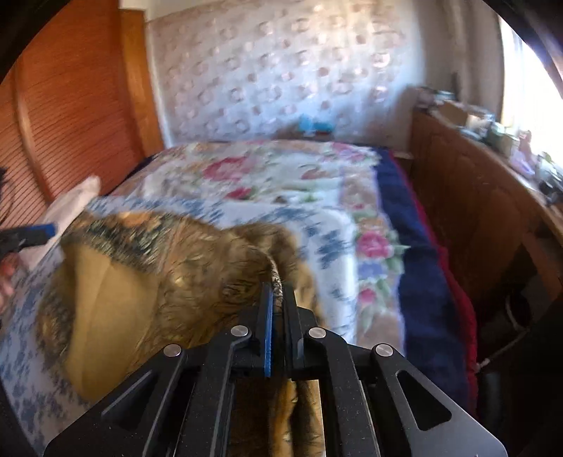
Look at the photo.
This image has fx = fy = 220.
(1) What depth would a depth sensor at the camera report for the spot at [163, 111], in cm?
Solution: 180.2 centimeters
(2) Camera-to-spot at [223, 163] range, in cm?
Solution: 108.9 centimeters
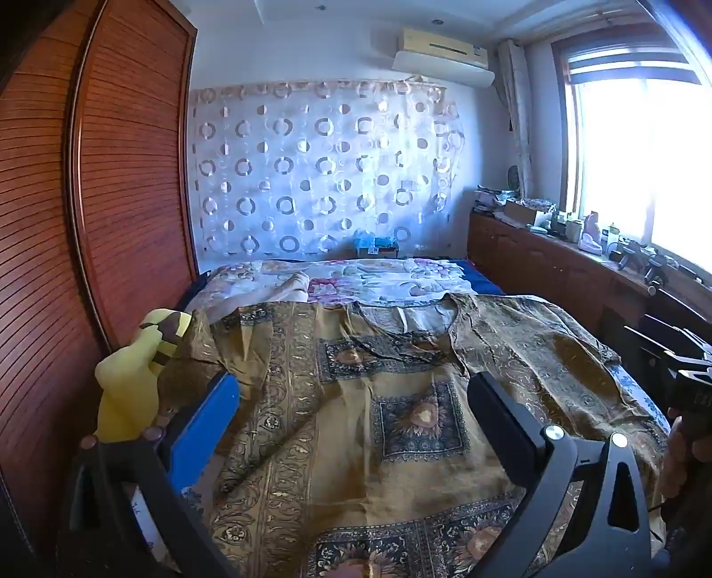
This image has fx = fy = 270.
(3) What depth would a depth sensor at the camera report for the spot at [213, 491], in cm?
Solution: 17.5 centimeters
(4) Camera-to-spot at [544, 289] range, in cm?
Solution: 142.0 centimeters
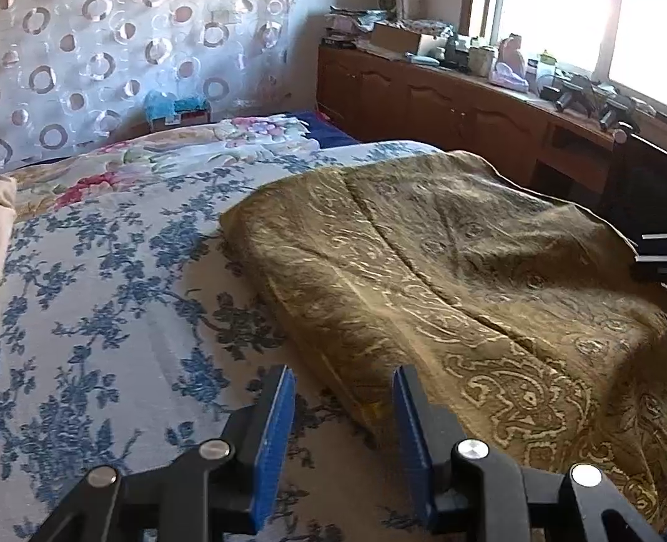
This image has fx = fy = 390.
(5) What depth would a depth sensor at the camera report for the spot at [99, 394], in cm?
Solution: 18.3 centimeters
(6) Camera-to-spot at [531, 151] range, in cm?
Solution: 119.7 centimeters
